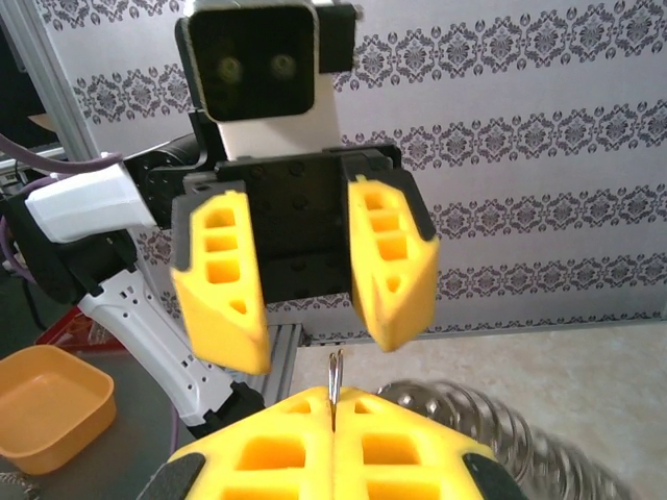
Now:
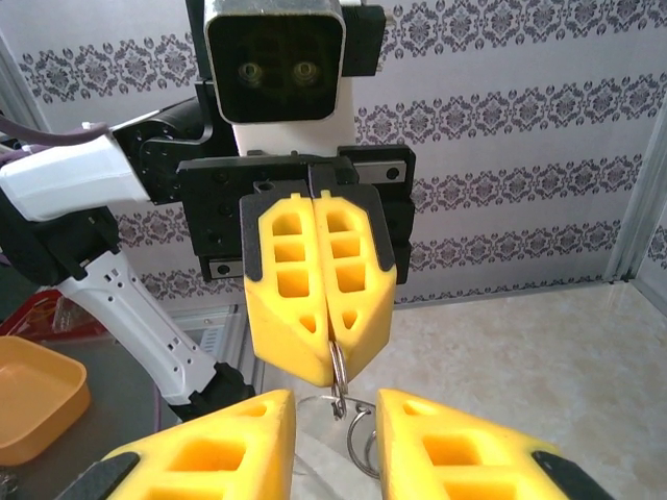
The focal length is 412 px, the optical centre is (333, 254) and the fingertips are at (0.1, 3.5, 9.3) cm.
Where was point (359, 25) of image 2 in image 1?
[331, 20]
